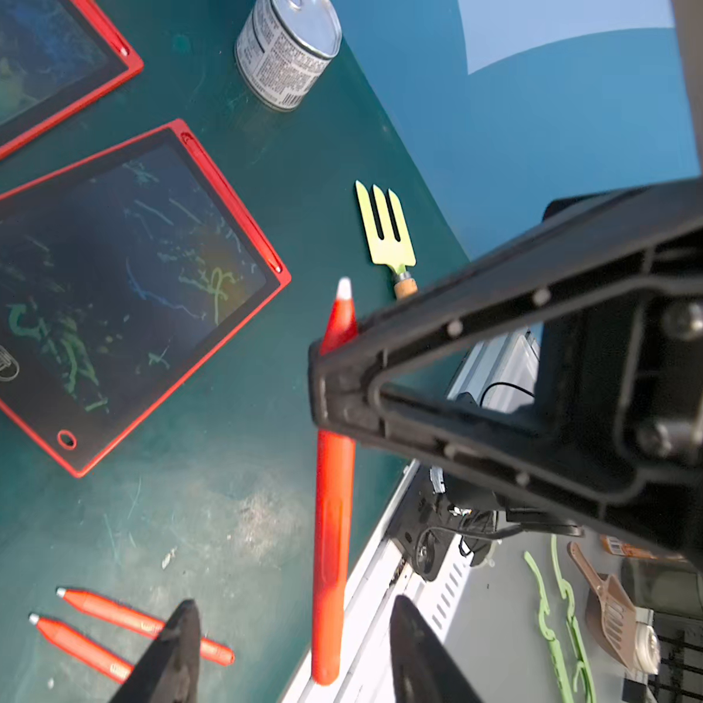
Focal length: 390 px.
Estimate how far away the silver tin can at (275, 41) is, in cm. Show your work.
Real size ≈ 7.4 cm
Opposite edges: (244, 26), (327, 67)
Size in the image = √((327 - 244)² + (67 - 26)²) = 93 px
Distance from the camera = focal length × real size / size in the image = 390 × 7.4 / 93 = 31.0 cm
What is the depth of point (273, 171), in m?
0.348
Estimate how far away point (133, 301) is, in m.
0.258
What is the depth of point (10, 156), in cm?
23.3
